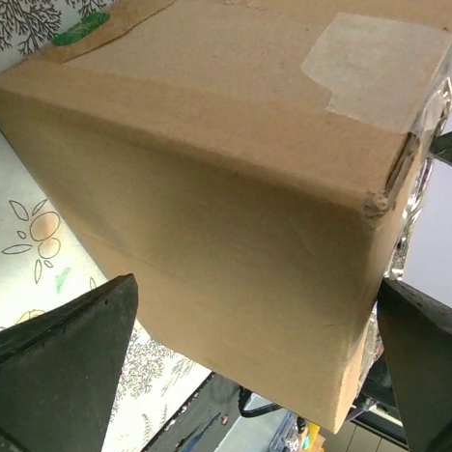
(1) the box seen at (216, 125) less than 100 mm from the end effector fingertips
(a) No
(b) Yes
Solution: (b)
